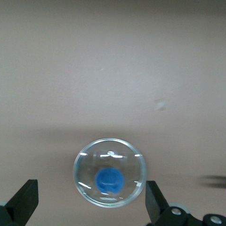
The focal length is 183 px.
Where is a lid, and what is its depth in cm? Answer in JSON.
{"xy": [110, 172], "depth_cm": 41.6}
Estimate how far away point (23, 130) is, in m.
0.443
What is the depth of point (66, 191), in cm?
45.5
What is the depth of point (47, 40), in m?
0.424
